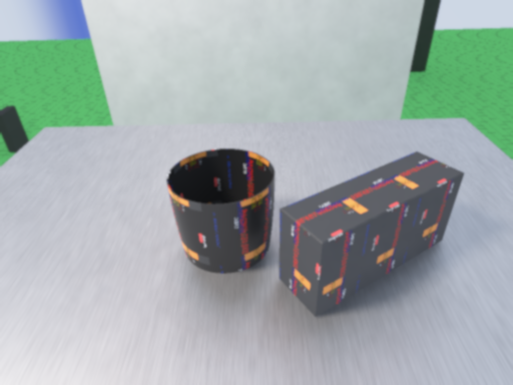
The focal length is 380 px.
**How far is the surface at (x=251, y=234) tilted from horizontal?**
87°

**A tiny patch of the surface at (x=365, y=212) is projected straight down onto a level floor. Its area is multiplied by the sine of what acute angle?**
90°

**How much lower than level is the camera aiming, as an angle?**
34°

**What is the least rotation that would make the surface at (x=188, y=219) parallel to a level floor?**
88°

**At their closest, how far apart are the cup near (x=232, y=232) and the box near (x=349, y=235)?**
2.0 centimeters

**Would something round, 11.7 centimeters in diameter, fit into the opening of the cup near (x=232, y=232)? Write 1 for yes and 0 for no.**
0

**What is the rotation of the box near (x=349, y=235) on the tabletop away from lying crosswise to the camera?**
33°

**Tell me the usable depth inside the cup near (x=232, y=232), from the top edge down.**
6.6 centimeters

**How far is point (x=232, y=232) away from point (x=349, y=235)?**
8.2 centimeters

